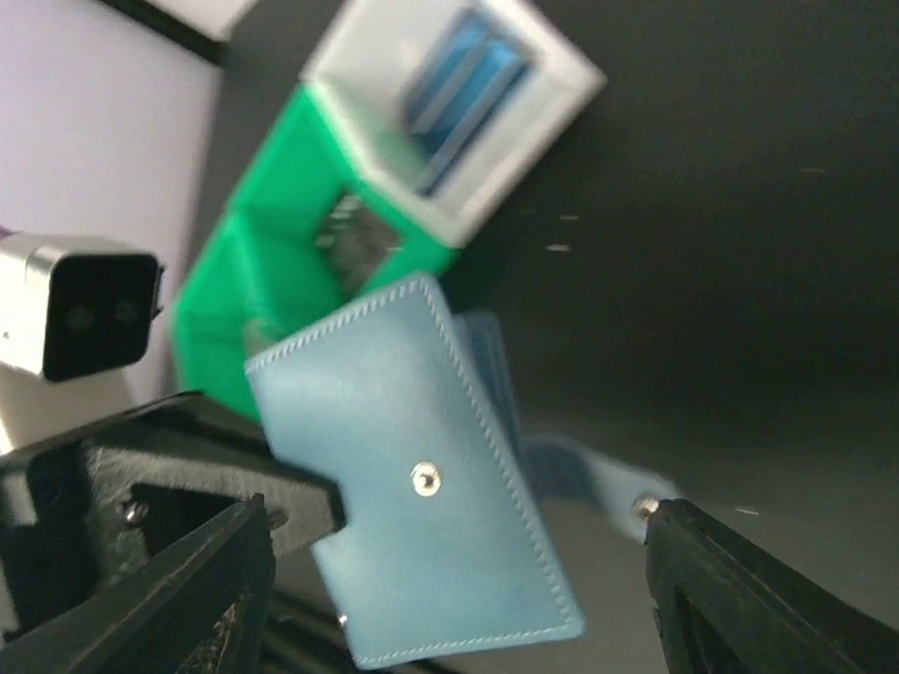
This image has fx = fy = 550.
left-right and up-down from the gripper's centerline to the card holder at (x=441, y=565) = 0 cm to the left, 5 cm down
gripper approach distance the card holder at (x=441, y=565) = 4 cm
